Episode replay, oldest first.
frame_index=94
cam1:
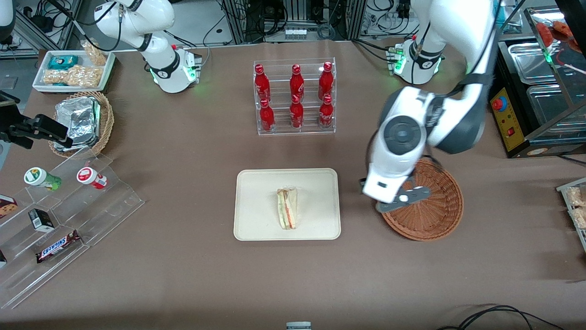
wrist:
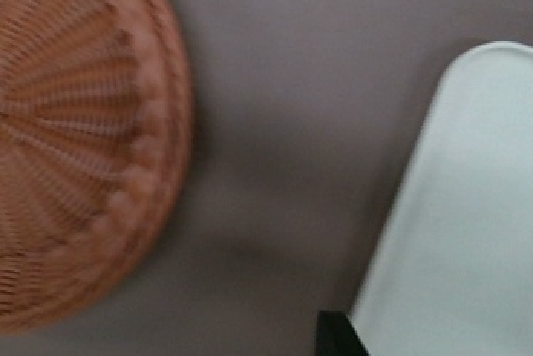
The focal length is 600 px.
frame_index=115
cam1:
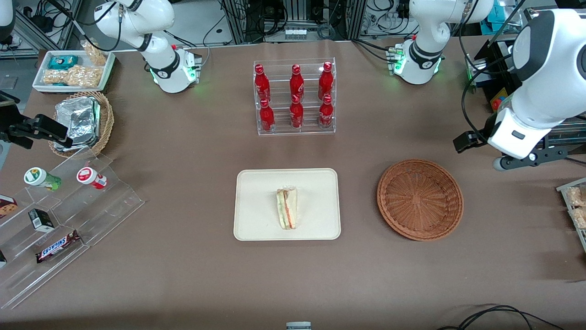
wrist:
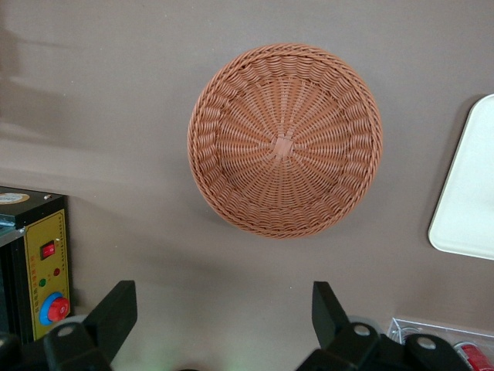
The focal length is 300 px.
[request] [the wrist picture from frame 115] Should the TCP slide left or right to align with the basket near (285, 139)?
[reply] right
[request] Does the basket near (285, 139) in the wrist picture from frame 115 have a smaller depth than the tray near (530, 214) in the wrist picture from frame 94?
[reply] no
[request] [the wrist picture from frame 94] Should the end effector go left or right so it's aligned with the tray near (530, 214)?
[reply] right
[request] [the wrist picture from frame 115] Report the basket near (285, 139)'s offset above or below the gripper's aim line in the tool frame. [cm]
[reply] up: 7.8 centimeters
